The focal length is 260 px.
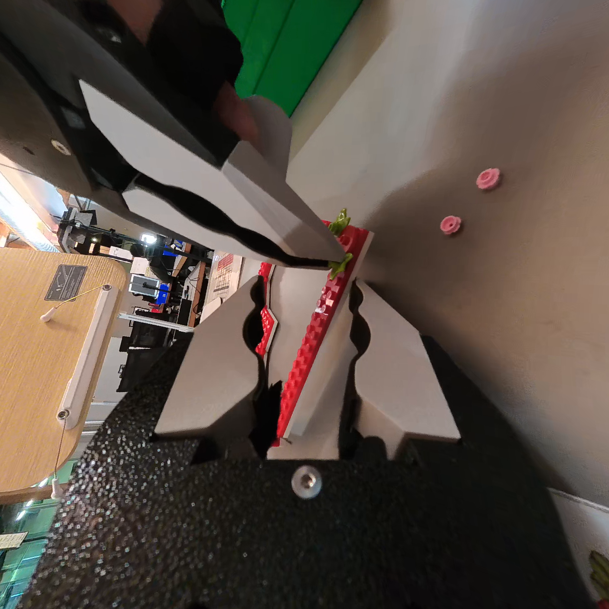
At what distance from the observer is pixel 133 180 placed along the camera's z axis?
0.111 m

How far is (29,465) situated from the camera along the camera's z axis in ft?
1.004

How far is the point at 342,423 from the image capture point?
0.141 meters

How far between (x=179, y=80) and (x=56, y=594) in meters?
0.121

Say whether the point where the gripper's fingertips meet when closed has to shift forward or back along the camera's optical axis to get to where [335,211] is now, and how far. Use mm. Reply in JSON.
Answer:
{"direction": "forward", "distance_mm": 42}

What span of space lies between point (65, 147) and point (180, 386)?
96 mm

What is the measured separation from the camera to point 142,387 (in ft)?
0.237

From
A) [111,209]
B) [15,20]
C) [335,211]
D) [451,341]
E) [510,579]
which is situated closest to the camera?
[510,579]

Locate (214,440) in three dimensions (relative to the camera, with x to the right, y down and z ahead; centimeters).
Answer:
(-2.2, 3.4, 6.4)

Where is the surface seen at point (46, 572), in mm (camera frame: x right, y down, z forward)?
(-42, 44, 42)

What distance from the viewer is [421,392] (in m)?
0.072

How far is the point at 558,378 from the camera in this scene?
0.074 m

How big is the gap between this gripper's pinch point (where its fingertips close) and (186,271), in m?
2.503

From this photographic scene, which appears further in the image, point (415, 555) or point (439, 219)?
point (439, 219)

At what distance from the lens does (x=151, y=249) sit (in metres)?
2.811

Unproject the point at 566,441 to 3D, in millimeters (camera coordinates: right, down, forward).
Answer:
(72, 38, 70)

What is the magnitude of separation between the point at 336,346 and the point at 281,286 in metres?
0.106

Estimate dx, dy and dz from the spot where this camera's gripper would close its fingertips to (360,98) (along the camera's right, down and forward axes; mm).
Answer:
(43, -143, 44)

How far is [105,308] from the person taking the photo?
403mm

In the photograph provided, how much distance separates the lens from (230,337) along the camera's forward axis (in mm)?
90

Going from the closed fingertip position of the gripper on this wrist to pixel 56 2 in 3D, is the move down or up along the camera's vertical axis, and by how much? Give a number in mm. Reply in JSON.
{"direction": "up", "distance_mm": 52}

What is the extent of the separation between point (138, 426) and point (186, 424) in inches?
0.46

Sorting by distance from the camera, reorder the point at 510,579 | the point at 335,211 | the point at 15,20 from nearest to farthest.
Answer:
1. the point at 510,579
2. the point at 15,20
3. the point at 335,211

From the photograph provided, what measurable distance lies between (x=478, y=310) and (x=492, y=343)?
13 mm

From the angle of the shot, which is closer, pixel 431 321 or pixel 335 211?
pixel 431 321

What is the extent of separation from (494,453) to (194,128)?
11.5 cm
